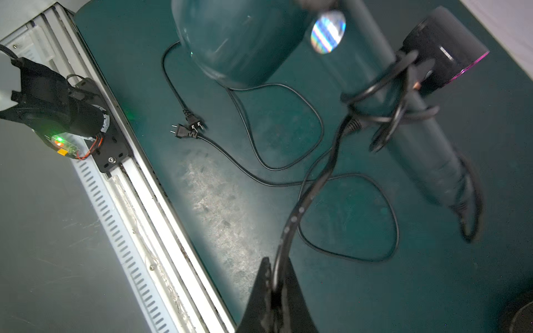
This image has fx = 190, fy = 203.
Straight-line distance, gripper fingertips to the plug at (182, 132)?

368 mm.

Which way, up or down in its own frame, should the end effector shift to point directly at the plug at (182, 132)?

Down.

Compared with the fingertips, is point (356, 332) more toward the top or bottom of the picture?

Bottom.

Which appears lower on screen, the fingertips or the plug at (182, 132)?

The fingertips.

